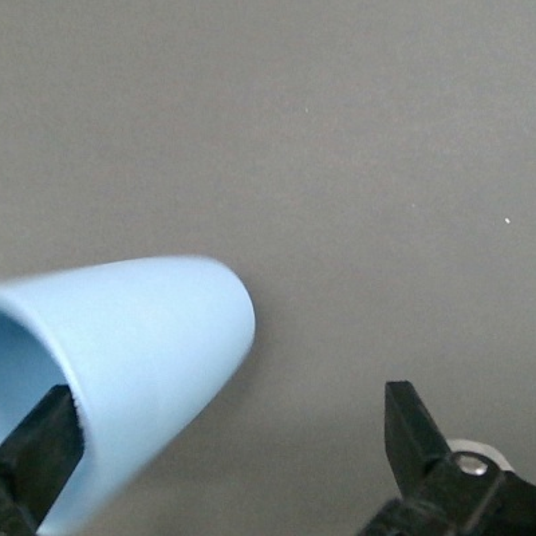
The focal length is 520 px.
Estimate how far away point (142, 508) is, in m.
0.235
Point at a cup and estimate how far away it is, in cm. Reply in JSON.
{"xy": [146, 335], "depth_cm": 17.2}
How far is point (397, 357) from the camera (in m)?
0.281
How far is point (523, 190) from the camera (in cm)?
32.7
